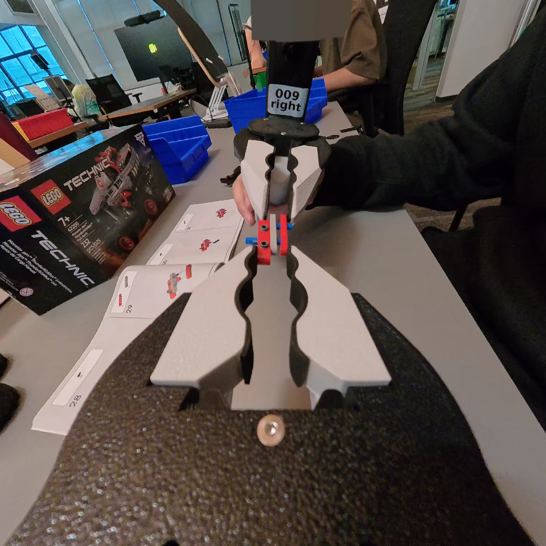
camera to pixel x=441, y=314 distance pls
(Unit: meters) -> 0.204 m.
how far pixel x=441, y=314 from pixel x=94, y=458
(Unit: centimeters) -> 24.4 cm.
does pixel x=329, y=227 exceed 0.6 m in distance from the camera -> No.
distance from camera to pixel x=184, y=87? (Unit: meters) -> 3.707 m.
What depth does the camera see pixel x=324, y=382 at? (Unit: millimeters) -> 67 mm.
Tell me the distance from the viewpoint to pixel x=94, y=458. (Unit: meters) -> 0.049 m.
